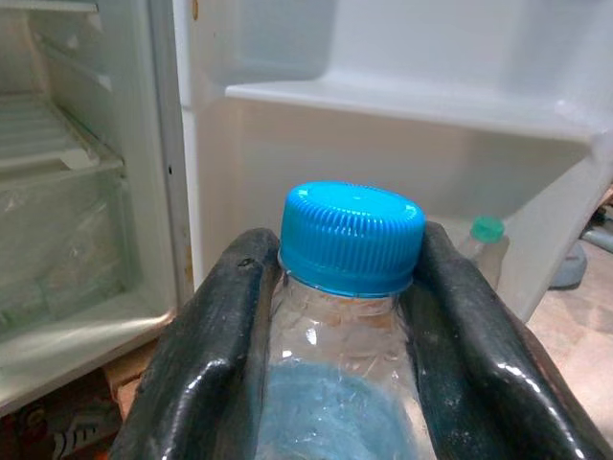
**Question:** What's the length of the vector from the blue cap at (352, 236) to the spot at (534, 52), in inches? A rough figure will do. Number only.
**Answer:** 13

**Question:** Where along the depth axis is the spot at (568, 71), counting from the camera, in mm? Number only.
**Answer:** 316

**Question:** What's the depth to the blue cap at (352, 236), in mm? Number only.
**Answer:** 72

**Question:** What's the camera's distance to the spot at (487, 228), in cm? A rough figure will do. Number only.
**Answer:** 38

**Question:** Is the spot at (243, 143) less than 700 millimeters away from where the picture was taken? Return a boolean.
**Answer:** true

